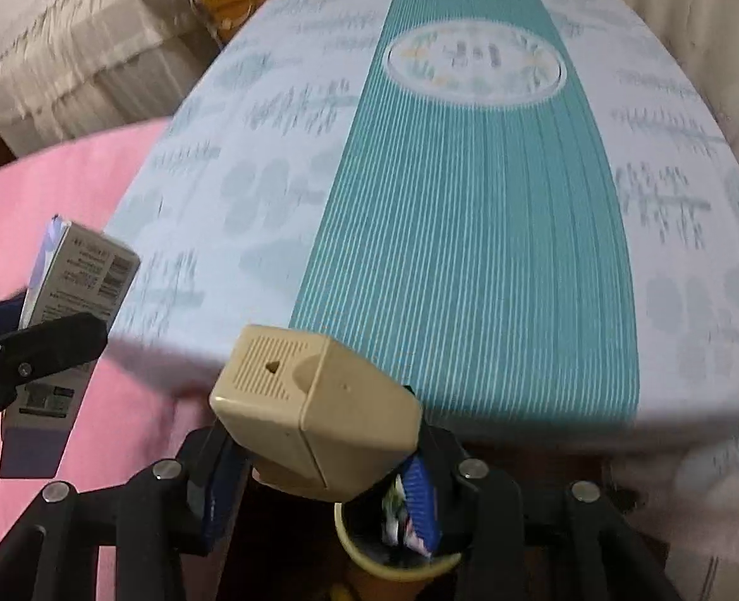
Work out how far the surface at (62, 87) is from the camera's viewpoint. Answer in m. 1.227
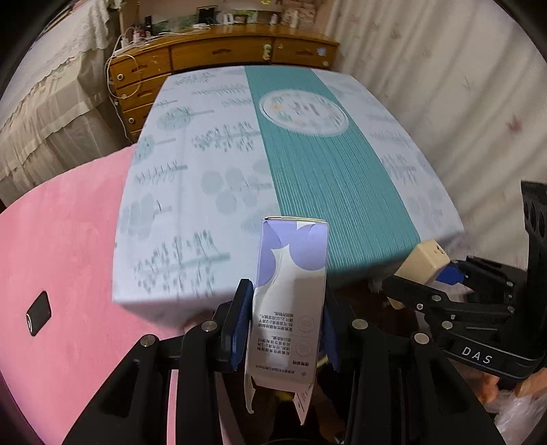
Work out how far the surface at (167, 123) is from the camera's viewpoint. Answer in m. 0.436
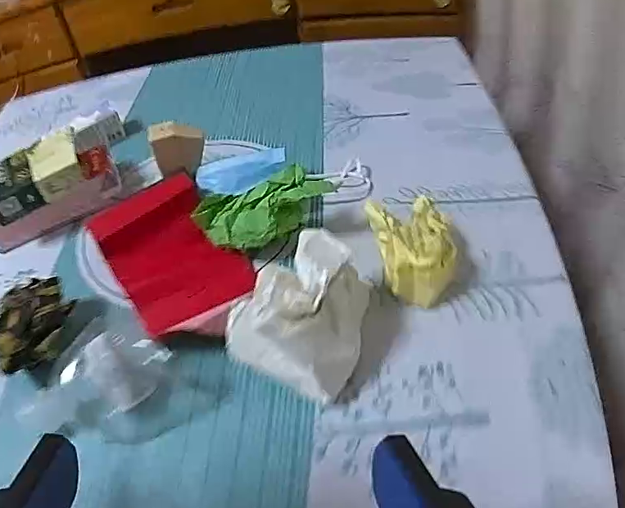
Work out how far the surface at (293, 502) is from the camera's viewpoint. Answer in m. 0.286
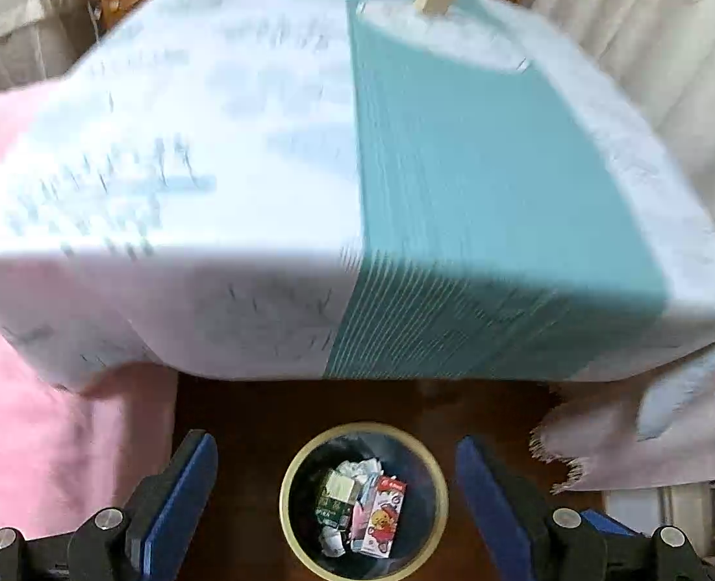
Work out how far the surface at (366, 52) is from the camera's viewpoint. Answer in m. 0.377
